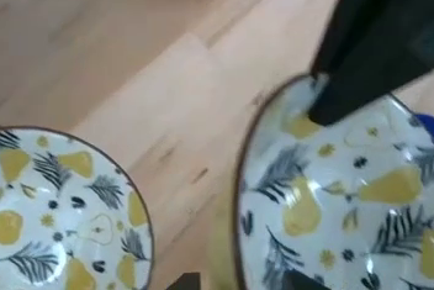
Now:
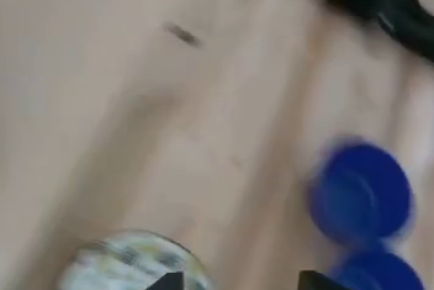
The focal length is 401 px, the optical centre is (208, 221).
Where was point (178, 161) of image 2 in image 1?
[178, 74]
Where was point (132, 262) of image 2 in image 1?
[53, 180]
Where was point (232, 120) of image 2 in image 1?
[272, 48]
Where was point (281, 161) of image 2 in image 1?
hidden
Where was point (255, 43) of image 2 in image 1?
out of view
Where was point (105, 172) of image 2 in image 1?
[71, 55]
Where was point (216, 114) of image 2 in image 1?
[253, 33]
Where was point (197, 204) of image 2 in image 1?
[186, 139]
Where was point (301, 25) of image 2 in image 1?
out of view
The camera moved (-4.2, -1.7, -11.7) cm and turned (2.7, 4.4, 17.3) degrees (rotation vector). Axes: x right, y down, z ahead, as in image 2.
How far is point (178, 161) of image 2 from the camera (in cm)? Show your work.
In image 1: (178, 74)
Lens distortion: small
Corrected for the turn = (178, 74) rotated by (-2.7, -4.4, -17.3) degrees = (108, 113)
Parallax in x = 108 − 178 = -70 px
Pixels from centre = 108 − 208 = -100 px
Depth = (focal length × move right − pixels from centre × move ahead) / parallax = (401 × (-4.2) − (-100) × (-11.7)) / (-70) = (-1684.2 − 1170) / (-70) = -2854.2 / (-70) = 40.8 cm
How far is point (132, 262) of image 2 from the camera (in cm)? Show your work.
In image 1: (53, 180)
Lens distortion: small
Corrected for the turn = (53, 180) rotated by (-2.7, -4.4, -17.3) degrees = (14, 252)
Parallax in x = 14 − 132 = -118 px
Pixels from centre = 14 − 208 = -194 px
Depth = (focal length × move right − pixels from centre × move ahead) / parallax = (401 × (-4.2) − (-194) × (-11.7)) / (-118) = (-1684.2 − 2269.8) / (-118) = -3954 / (-118) = 33.5 cm
